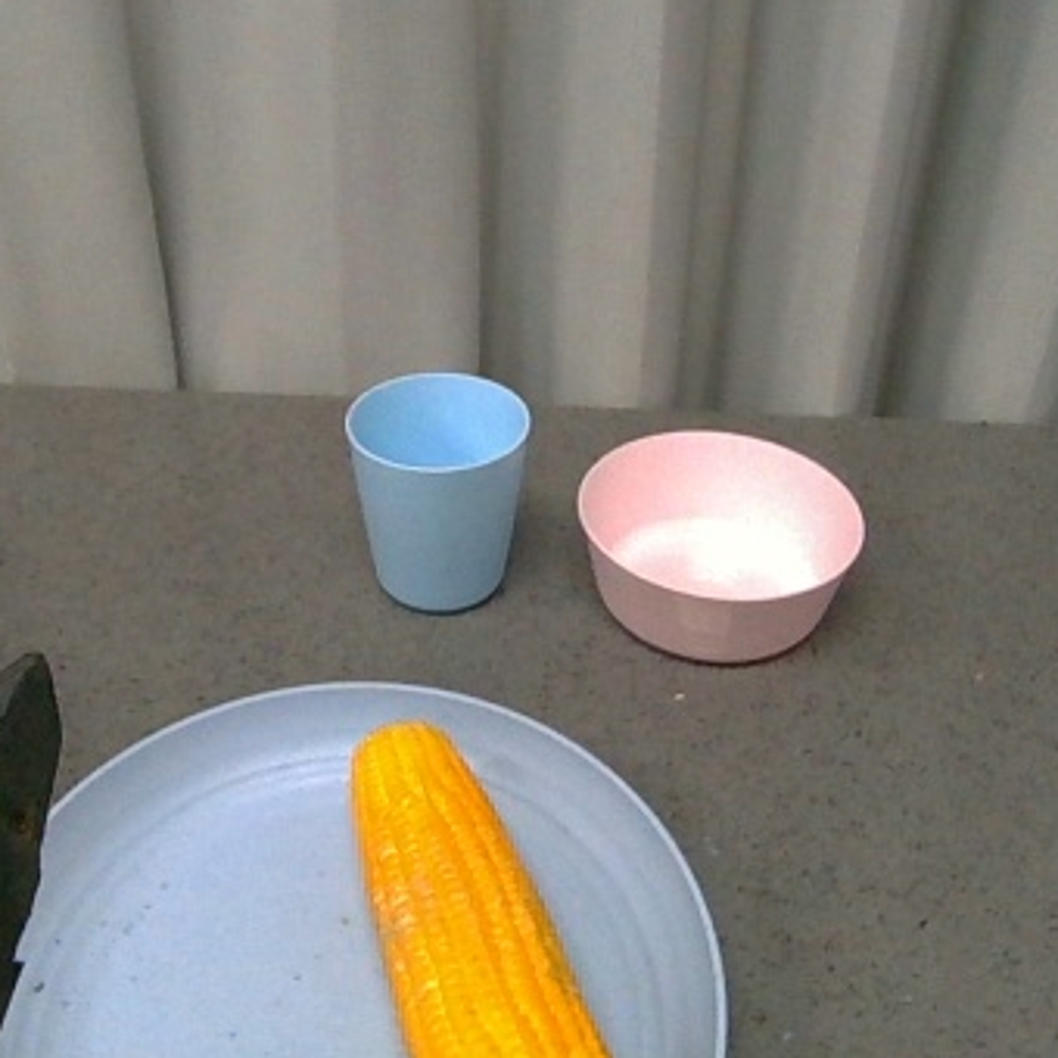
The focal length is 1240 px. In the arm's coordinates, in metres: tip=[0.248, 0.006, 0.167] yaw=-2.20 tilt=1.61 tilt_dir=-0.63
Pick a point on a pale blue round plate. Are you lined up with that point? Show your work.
Pale blue round plate: at (194, 922)
Where the gripper would land if lowered straight down: below the picture
Offset right in the picture ≈ -0.096 m
Offset up in the picture ≈ 0.200 m
Picture right, in the arm's axes = (cos(yaw), sin(yaw)) = (cos(-2.20), sin(-2.20)) = (-0.589, -0.808)
Picture up, in the arm's axes = (-sin(yaw), cos(yaw)) = (0.808, -0.589)
Move = offset right × picture right + offset up × picture up = -0.096 × (-0.589, -0.808) + 0.200 × (0.808, -0.589) = (0.218, -0.040) m
Goal = tip + move = (0.248, 0.006) + (0.218, -0.040) = (0.466, -0.034) m
Distance to move = √(0.218² + (-0.040)²) = 0.222 m
Lined up (within 0.02 m)? 0.222 ≥ 0.02, so no
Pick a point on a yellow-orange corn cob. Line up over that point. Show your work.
Yellow-orange corn cob: at (477, 935)
Where the gripper would land if lowered straight down: below the picture
Offset right in the picture ≈ -0.004 m
Offset up in the picture ≈ 0.159 m
Picture right, in the arm's axes = (cos(yaw), sin(yaw)) = (cos(-2.20), sin(-2.20)) = (-0.589, -0.808)
Picture up, in the arm's axes = (-sin(yaw), cos(yaw)) = (0.808, -0.589)
Move = offset right × picture right + offset up × picture up = -0.004 × (-0.589, -0.808) + 0.159 × (0.808, -0.589) = (0.131, -0.090) m
Goal = tip + move = (0.248, 0.006) + (0.131, -0.090) = (0.379, -0.084) m
Distance to move = √(0.131² + (-0.090)²) = 0.159 m
Lined up before moving (within 0.02 m)? 0.159 ≥ 0.02, so no
